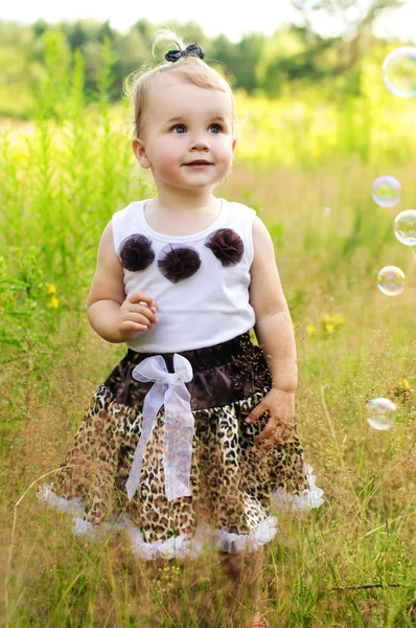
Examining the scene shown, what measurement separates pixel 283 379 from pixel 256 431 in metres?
0.16

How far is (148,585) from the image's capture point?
1.65 m

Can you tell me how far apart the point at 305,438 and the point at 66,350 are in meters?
1.02

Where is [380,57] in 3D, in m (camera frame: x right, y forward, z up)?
(2.89, 12.02, 4.29)

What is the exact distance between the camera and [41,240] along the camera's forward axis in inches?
139

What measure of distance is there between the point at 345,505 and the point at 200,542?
401 mm

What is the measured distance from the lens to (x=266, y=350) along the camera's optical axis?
198 cm

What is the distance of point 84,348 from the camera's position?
254 centimetres

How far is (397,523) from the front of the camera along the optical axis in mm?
2084

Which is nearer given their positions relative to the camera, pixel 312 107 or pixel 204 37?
pixel 312 107

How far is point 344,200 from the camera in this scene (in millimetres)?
6078

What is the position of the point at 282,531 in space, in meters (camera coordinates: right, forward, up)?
(0.19, 1.85, -0.56)

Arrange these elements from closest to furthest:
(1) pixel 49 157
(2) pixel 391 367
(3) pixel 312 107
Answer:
(2) pixel 391 367, (1) pixel 49 157, (3) pixel 312 107

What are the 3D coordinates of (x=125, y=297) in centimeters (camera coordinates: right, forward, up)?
(-23, 203, 5)

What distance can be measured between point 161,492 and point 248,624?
1.20 ft

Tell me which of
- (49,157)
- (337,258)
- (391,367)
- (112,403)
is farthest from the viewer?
(337,258)

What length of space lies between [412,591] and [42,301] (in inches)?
84.0

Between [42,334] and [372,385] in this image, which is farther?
[42,334]

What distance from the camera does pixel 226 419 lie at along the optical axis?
1844mm

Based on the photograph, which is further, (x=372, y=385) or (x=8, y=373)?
(x=8, y=373)

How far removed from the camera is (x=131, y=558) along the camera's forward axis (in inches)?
67.8

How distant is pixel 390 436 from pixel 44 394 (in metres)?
1.15

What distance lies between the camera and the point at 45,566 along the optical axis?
1676 mm
